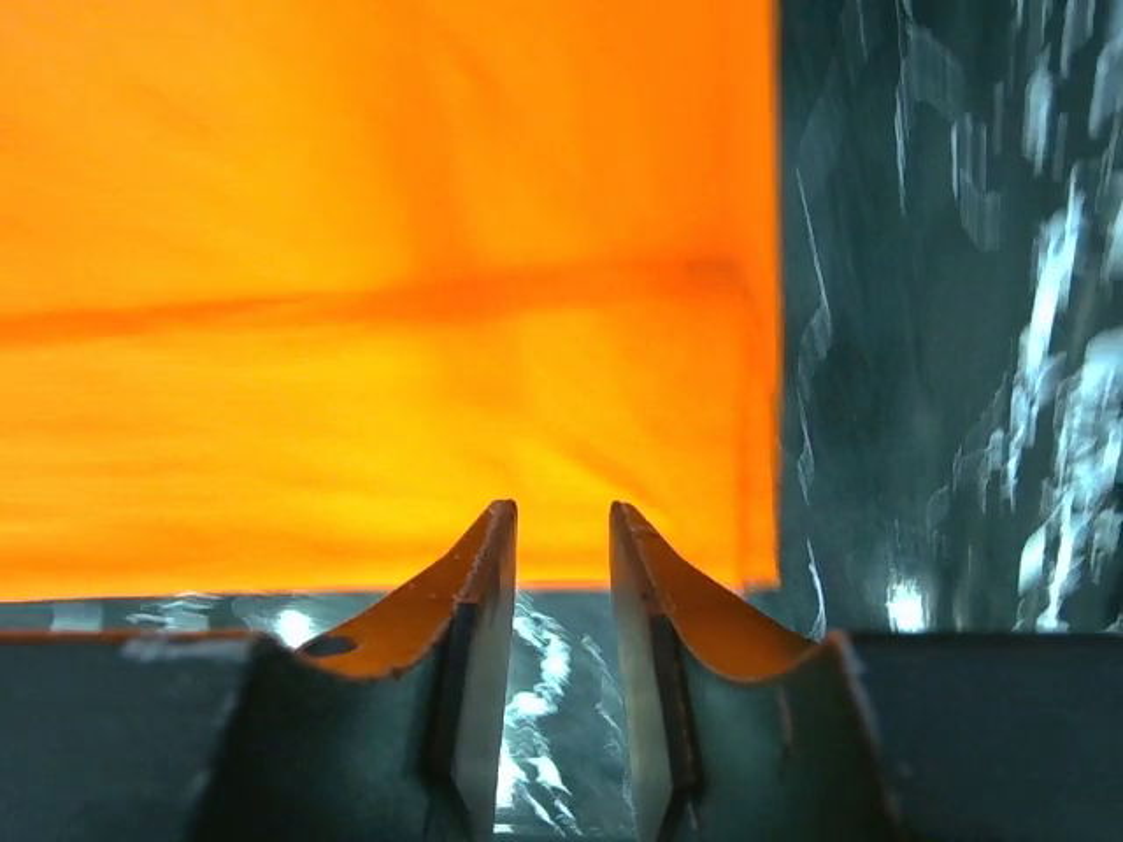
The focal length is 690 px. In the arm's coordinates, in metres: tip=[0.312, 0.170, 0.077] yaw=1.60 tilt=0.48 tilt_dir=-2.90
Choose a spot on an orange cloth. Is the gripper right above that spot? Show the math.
Orange cloth: pixel (364, 271)
Going straight down, the gripper lands at: (587, 401)
Error right in the picture ≈ -0.066 m
Error up in the picture ≈ 0.040 m
Picture right, in the arm's axes = (cos(yaw), sin(yaw)) = (cos(1.60), sin(1.60)) = (-0.029, 1.000)
Picture up, in the arm's axes = (-sin(yaw), cos(yaw)) = (-1.000, -0.029)
Move = error right × picture right + error up × picture up = -0.066 × (-0.029, 1.000) + 0.040 × (-1.000, -0.029) = (-0.038, -0.067) m
Goal = tip + move = (0.312, 0.170) + (-0.038, -0.067) = (0.274, 0.103) m
Distance to move = √((-0.038)² + (-0.067)²) = 0.077 m
Lined up (within 0.02 m)? 0.077 ≥ 0.02, so no
